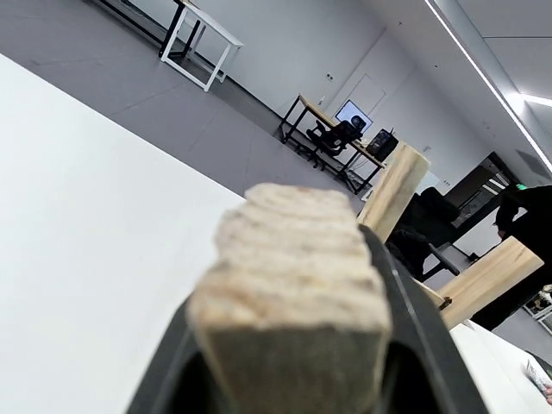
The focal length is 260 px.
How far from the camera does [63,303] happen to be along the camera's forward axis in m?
0.210

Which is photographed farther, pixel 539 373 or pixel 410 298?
pixel 539 373

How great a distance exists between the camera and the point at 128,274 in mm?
260

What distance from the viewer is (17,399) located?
0.517 ft

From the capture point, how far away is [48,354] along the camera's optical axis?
0.183 metres

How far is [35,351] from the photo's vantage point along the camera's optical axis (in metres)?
0.179

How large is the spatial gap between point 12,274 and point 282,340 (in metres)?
0.261

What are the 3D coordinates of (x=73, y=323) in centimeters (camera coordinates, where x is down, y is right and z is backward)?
(8.1, -17.0, -20.5)

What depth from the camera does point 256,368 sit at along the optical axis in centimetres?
5.5

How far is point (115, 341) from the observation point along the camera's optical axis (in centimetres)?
21.4

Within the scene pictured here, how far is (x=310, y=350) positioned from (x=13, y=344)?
0.234 meters

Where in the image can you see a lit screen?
(351,111)

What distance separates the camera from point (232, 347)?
0.054 meters

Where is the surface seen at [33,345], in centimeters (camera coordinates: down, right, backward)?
(8.7, -17.9, -18.1)

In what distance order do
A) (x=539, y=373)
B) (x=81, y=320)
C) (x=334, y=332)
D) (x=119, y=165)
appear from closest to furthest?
(x=334, y=332)
(x=81, y=320)
(x=119, y=165)
(x=539, y=373)

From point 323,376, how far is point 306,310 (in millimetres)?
15

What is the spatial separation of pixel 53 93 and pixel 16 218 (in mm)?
255

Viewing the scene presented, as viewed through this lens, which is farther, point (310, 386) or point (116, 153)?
point (116, 153)
